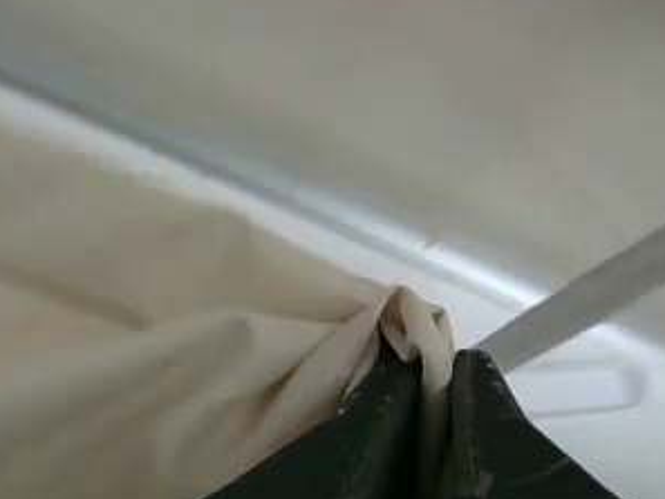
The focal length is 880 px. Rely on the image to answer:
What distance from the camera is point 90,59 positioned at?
1.961ft

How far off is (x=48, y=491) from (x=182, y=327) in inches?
2.19

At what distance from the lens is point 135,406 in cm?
22.7

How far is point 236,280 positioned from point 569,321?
211 mm

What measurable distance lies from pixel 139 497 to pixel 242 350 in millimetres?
48

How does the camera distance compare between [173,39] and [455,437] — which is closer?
[455,437]

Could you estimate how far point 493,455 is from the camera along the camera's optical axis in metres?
0.094

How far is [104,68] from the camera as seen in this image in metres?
0.602

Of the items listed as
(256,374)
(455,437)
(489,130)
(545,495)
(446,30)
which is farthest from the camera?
(489,130)

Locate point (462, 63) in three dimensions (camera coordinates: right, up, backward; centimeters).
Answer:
(7.3, 10.4, -48.6)

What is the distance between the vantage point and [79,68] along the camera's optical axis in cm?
60.7

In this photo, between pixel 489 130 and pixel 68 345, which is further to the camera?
pixel 489 130

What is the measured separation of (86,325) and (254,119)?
38.0 cm

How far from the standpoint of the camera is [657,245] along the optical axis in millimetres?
332

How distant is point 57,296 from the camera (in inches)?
9.20

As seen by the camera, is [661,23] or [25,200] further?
[661,23]

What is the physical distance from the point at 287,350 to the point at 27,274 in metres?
0.070

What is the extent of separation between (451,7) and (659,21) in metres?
0.107

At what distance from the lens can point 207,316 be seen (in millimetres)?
225

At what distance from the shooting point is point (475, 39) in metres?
0.466

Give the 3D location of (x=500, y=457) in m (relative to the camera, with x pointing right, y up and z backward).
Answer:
(0.018, -0.023, -0.093)

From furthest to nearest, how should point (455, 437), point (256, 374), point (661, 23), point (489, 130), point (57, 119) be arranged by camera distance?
point (57, 119), point (489, 130), point (661, 23), point (256, 374), point (455, 437)

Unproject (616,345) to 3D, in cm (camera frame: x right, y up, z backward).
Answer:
(20.9, -7.1, -62.2)
